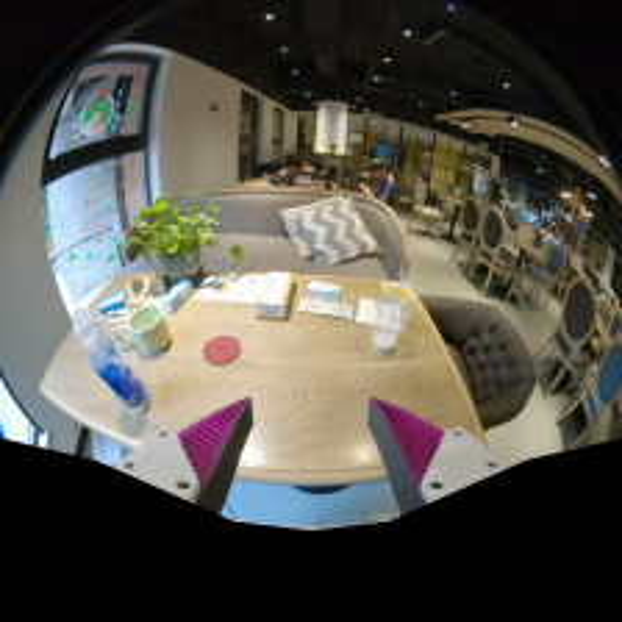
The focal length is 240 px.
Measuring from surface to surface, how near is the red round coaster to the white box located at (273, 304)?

Approx. 9.2 cm

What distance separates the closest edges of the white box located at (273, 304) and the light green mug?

Approx. 22.2 cm

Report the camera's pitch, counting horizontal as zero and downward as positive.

Approx. 38°

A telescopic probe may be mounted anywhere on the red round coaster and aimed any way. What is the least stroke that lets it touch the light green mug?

Approx. 8.7 cm

